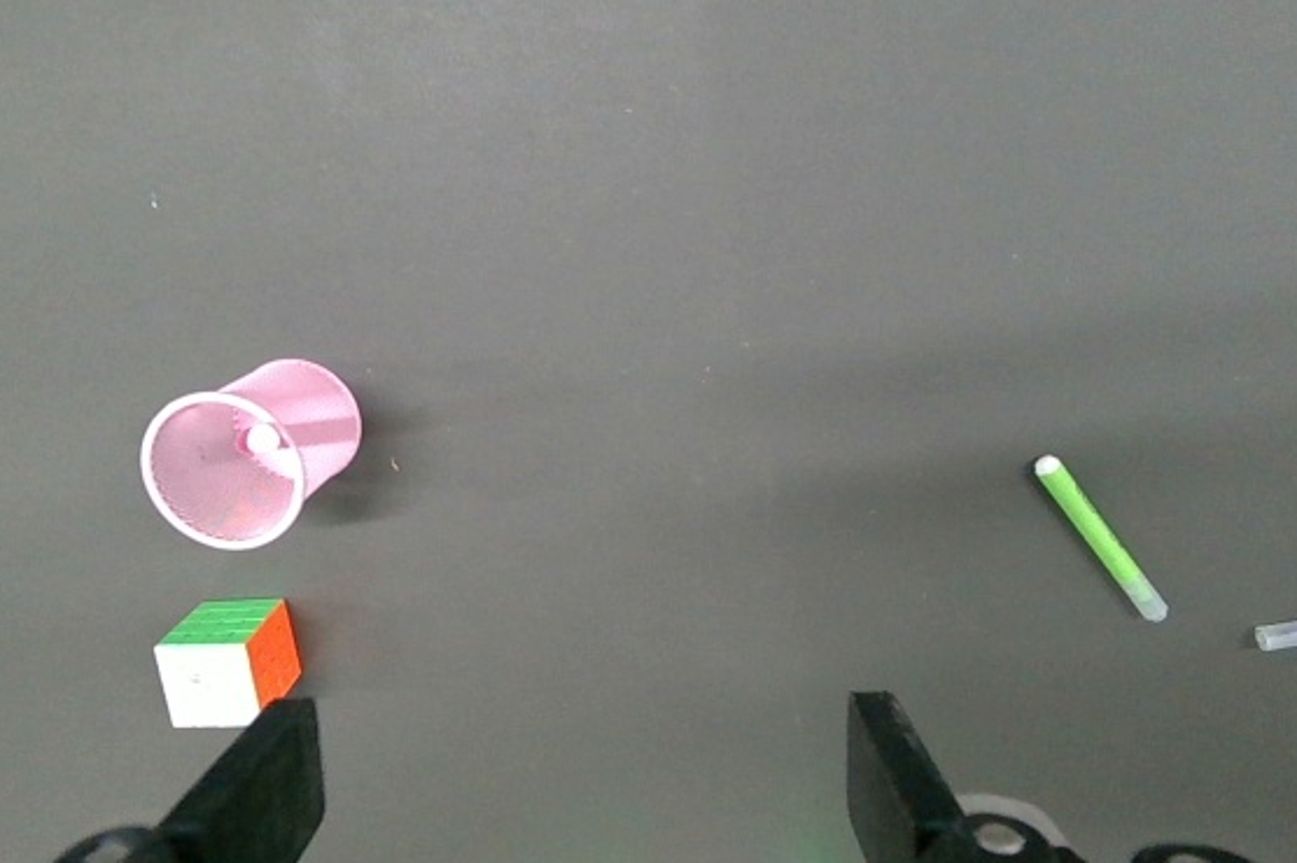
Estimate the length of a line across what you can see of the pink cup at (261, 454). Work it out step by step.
Physical size ≈ 12.6 cm
Edges: (153, 498), (361, 415)
Apparent size = √((361 − 153)² + (498 − 415)²) = 224 px
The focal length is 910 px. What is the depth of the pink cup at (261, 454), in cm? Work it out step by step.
Distance from the camera = focal length × physical size ÷ apparent size = 910 × 12.6 ÷ 224 = 51.2 cm
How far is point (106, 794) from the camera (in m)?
0.673
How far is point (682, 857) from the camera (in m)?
0.654
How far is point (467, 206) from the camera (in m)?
0.528
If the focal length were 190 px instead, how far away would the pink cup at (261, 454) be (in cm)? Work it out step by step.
Distance from the camera = focal length × physical size ÷ apparent size = 190 × 12.6 ÷ 224 = 10.7 cm
